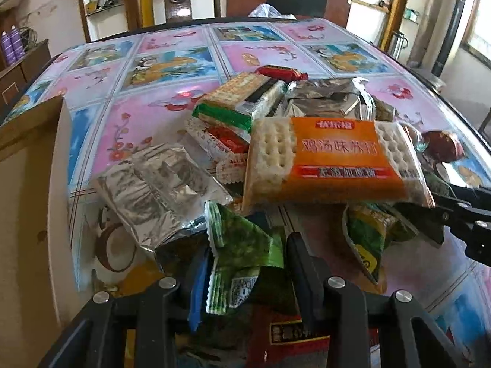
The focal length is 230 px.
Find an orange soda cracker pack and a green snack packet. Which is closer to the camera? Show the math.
Orange soda cracker pack: pixel (330, 160), depth ~ 12.0 cm
Green snack packet: pixel (241, 247), depth ~ 9.4 cm
Depths: 9.4 < 12.0
Answer: green snack packet
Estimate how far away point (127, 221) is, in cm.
10.7
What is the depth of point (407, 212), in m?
0.121
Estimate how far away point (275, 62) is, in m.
0.301
